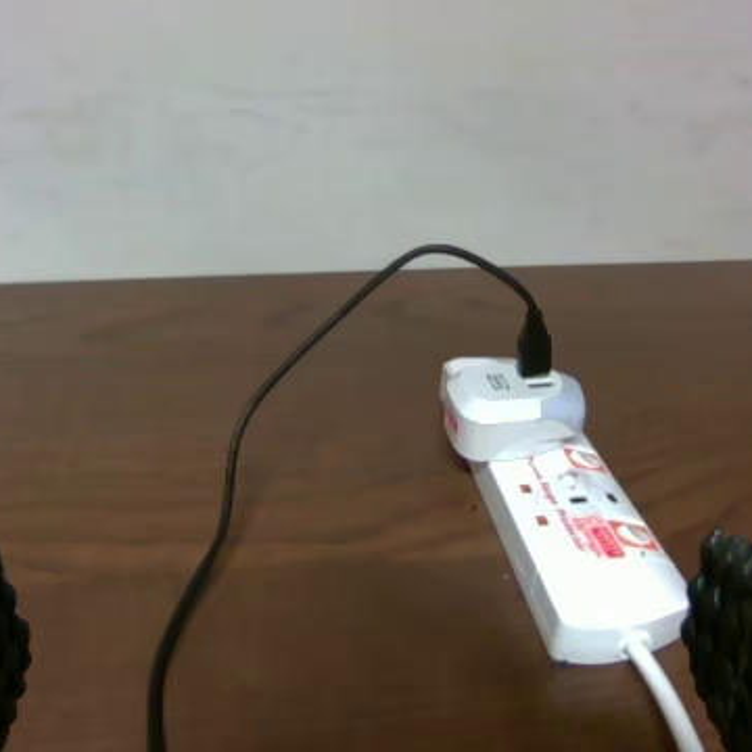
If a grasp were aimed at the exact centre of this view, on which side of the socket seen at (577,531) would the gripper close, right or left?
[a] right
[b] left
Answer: [b] left
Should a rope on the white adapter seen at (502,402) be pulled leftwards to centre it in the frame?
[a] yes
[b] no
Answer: [a] yes
